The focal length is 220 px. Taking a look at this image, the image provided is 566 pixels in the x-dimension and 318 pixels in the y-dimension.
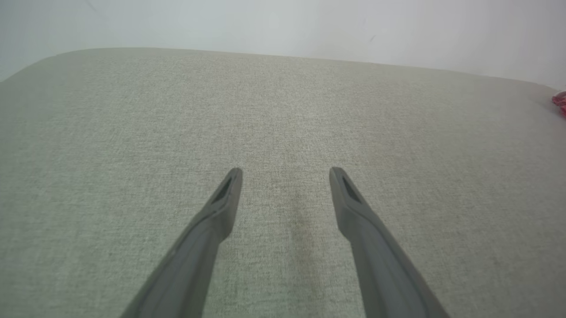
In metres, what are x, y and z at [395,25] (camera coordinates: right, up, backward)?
(0.252, 0.322, -0.467)

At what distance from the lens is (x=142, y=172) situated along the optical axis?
15.5 centimetres

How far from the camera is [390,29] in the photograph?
472 millimetres

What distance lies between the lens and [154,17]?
40.6 centimetres

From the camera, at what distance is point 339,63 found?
12.94 inches

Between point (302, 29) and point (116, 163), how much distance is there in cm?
45.1

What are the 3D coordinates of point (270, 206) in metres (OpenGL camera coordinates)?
(-0.009, -0.027, -0.148)

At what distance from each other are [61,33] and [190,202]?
550mm

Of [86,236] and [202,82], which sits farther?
[202,82]

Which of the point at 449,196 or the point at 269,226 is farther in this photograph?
the point at 449,196

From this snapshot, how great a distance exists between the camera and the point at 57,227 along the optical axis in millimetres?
125

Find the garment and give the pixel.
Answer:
[559, 100]

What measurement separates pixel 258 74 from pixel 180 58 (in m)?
0.115

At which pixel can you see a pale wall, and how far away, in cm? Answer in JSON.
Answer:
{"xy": [283, 26], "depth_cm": 44.7}

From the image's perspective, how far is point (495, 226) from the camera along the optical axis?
6.19 inches

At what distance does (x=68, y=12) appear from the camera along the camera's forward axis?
1.235 ft

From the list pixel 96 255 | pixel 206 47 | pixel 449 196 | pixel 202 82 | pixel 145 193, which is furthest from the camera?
pixel 206 47

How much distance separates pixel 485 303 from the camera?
125mm

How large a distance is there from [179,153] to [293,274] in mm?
124
